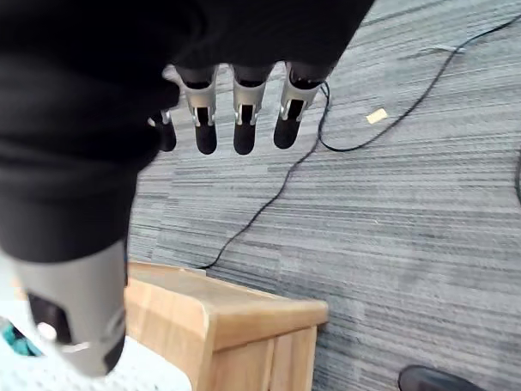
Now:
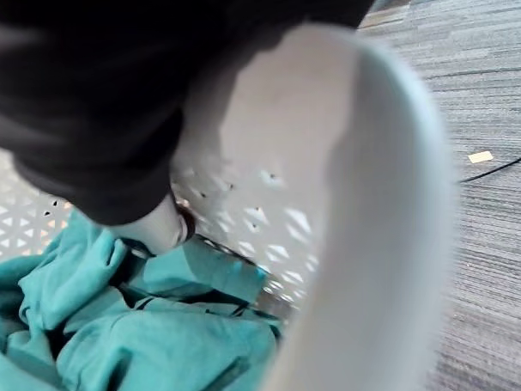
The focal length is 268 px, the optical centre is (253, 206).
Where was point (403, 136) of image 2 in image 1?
out of view
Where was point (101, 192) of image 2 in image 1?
on the gripper
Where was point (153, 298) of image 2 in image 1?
out of view
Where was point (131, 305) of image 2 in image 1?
out of view
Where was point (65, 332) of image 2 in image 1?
on the gripper
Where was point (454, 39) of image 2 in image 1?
out of view
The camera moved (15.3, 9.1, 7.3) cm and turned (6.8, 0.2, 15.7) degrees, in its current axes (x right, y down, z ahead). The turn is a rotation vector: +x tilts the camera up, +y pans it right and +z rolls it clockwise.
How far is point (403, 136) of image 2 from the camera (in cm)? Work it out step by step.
In image 1: out of view, so can't triangulate
Estimated depth: about 6.0 cm
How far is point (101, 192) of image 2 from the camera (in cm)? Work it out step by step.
In image 1: it moves with the camera, so can't triangulate
Estimated depth: about 5.8 cm
